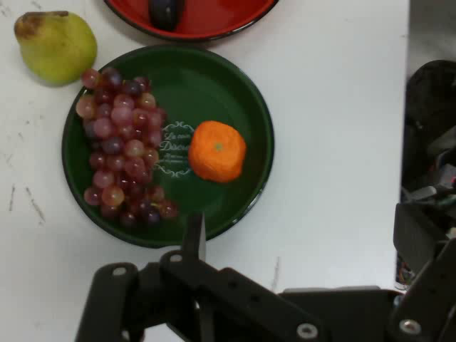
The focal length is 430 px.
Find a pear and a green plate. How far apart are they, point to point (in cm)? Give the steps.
Pear: at (55, 45), depth ≈ 43.0 cm
Green plate: at (239, 88), depth ≈ 45.3 cm
Gap in the image plane ≈ 18.6 cm
Depth gap = 45.3 − 43.0 = 2.3 cm
Straight-line distance = √(gap in the image plane² + depth gap²) = √(18.6² + 2.3²) = 18.7 cm
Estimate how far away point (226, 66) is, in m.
0.45
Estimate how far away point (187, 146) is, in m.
0.45
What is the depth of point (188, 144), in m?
0.45
